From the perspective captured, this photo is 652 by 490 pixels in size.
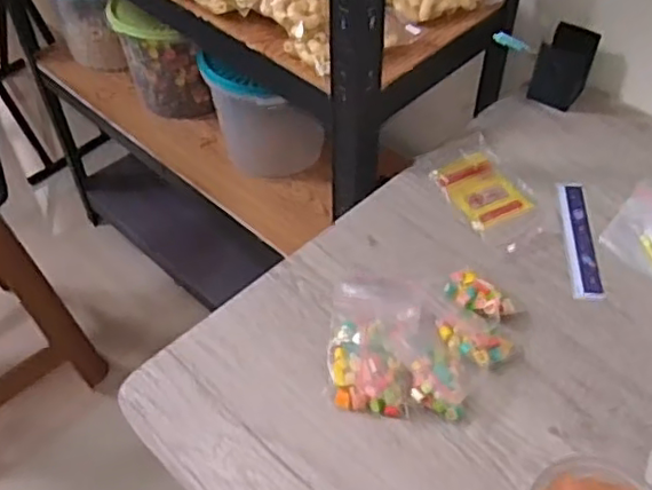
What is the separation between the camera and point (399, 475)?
1.866 feet

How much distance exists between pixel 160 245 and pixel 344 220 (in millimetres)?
1006

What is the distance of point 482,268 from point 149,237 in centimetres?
116.6

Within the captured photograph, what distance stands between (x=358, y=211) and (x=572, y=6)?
15.42 inches

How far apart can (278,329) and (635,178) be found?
440 millimetres

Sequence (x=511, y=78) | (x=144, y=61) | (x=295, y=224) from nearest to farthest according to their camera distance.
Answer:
(x=511, y=78) < (x=295, y=224) < (x=144, y=61)

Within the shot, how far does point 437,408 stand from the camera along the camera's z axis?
0.582 metres

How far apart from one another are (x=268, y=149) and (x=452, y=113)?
0.319 metres

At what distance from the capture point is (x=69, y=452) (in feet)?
5.036

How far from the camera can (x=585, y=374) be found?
24.66 inches

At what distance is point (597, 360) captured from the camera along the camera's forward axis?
25.10 inches

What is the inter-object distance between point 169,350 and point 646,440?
0.428 m

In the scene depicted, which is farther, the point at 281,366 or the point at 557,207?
the point at 557,207

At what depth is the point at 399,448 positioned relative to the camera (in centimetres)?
58.4

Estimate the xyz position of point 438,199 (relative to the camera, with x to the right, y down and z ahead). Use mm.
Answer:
(125, -50, 767)

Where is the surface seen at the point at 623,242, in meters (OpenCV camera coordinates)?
(0.312, -0.003, 0.721)

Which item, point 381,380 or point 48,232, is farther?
point 48,232

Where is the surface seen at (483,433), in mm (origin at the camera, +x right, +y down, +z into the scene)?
(134, 160, 588)

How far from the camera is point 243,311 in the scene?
669 mm

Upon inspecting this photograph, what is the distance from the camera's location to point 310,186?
3.886 feet

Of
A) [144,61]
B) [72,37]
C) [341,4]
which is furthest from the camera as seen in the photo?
[72,37]

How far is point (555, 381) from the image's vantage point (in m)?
0.619

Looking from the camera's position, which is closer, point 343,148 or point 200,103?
point 343,148
